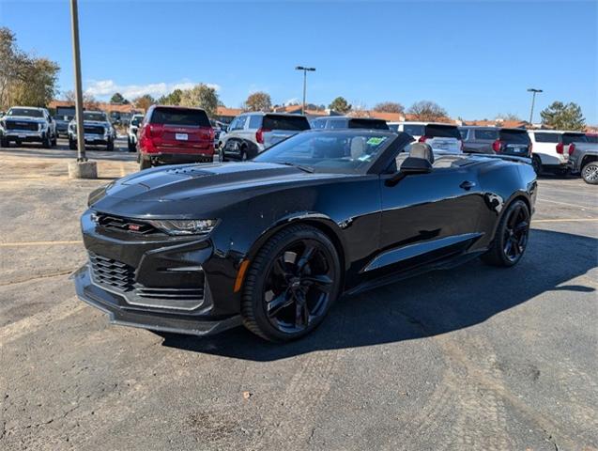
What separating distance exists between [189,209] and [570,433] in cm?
237

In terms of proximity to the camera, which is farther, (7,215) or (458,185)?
(7,215)

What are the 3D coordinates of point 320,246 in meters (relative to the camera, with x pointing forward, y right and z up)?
(3.28, 0.15, -0.14)

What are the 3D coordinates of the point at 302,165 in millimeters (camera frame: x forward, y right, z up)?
(4066, 31, 497)

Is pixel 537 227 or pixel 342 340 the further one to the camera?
pixel 537 227

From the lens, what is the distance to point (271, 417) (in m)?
2.49

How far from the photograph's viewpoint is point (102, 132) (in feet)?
68.2

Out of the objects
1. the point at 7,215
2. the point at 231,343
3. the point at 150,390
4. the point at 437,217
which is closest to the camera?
the point at 150,390

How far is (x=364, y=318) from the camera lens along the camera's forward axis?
3752 mm

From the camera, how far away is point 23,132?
801 inches

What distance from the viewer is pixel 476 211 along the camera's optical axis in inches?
185

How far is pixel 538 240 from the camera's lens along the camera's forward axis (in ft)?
22.8

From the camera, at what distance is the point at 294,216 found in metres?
3.12

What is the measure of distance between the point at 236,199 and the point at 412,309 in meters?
1.87

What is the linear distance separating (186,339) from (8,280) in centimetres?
210

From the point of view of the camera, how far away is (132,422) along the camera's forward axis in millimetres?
2404

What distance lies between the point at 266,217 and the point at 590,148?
1909 cm

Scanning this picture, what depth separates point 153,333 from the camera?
133 inches

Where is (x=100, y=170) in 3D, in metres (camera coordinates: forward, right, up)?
(13.27, -5.39, 1.49)

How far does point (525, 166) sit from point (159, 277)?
453 cm

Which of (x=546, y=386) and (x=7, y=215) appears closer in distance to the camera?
(x=546, y=386)

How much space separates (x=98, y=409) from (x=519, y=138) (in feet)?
61.4

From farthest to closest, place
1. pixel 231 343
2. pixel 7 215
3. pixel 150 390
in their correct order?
1. pixel 7 215
2. pixel 231 343
3. pixel 150 390
